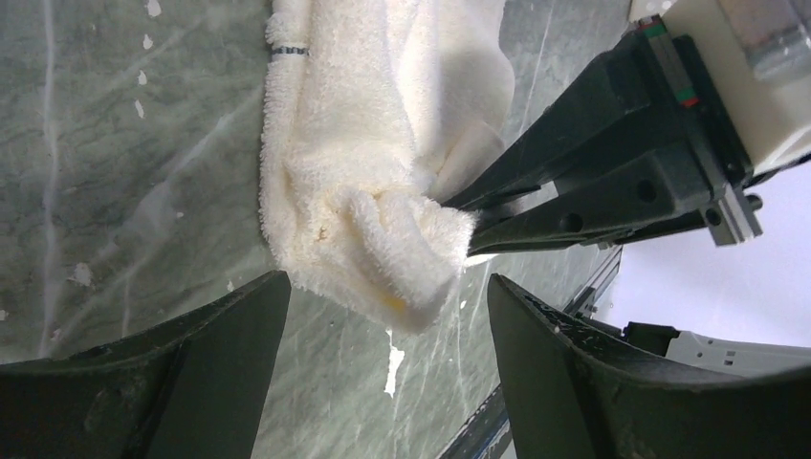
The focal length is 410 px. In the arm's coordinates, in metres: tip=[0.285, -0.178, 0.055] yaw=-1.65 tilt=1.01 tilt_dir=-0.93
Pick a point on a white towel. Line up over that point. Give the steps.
White towel: pixel (389, 83)
Spot straight below the gripper: (387, 280)
Error right in the image ≈ 0.027 m
Error up in the image ≈ 0.069 m
Image right, in the arm's axes = (cos(yaw), sin(yaw)) = (cos(-1.65), sin(-1.65)) = (-0.079, -0.997)
Image up, in the arm's axes = (-sin(yaw), cos(yaw)) = (0.997, -0.079)
Move = error right × image right + error up × image up = 0.027 × (-0.079, -0.997) + 0.069 × (0.997, -0.079) = (0.067, -0.032) m
New position = tip + move = (0.285, -0.178) + (0.067, -0.032) = (0.352, -0.210) m
Length of the move = √(0.067² + (-0.032)²) = 0.074 m
Lined up already (within 0.02 m)? 0.074 ≥ 0.02, so no
